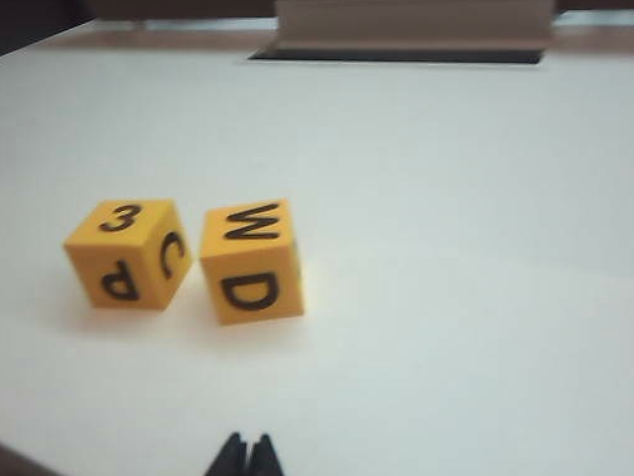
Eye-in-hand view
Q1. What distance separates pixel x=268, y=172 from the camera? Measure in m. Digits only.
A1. 0.479

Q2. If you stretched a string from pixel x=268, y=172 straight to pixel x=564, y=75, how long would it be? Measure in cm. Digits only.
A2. 32.9

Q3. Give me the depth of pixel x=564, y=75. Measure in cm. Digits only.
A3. 58.6

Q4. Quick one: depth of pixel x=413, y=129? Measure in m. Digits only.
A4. 0.517

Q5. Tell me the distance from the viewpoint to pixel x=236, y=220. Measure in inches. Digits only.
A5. 12.6

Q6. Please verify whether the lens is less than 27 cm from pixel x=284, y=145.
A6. nope

